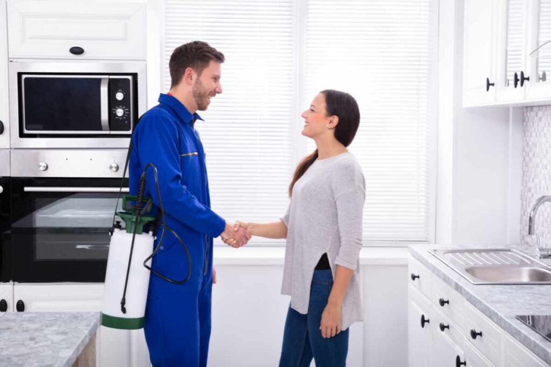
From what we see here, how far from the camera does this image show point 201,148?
7.92ft

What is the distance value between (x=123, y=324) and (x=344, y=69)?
1.98m

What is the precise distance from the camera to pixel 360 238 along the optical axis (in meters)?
2.13

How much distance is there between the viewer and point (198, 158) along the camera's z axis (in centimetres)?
239

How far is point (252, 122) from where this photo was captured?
135 inches

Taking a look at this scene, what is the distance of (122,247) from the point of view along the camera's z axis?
6.67 feet

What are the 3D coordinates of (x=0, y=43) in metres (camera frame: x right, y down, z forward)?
(-1.23, -0.63, 2.75)

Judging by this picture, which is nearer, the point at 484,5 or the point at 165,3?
the point at 484,5

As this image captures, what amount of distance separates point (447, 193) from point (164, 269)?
5.50 feet

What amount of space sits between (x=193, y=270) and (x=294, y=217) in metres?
0.41

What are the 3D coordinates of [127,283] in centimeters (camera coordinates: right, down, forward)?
(-49, 33, 204)

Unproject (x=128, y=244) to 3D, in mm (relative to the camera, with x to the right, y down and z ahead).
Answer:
(-486, 203, 2033)

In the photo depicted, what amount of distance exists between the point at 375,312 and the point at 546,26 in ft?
5.50

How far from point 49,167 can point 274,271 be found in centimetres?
122

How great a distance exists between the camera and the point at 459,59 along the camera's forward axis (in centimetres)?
315

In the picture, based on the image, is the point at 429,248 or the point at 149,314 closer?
the point at 149,314

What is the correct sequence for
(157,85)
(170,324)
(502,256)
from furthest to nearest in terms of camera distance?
(157,85) > (502,256) > (170,324)

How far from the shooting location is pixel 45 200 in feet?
9.14

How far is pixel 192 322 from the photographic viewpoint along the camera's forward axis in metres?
2.19

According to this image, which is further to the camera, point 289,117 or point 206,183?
point 289,117

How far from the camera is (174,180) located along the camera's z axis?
2113 mm

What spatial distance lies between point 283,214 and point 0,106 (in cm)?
155

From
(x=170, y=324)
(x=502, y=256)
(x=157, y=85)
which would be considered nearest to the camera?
(x=170, y=324)
